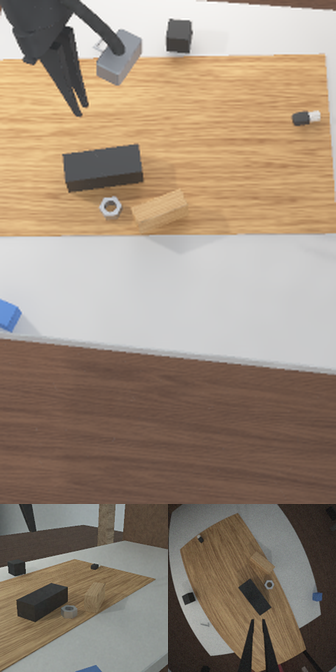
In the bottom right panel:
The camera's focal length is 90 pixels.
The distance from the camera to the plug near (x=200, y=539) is 24 cm.
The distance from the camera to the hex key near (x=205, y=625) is 27 cm.
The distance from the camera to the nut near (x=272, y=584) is 26 cm.
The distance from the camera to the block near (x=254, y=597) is 24 cm.
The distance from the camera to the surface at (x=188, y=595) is 23 cm.
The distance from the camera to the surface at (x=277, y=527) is 25 cm.
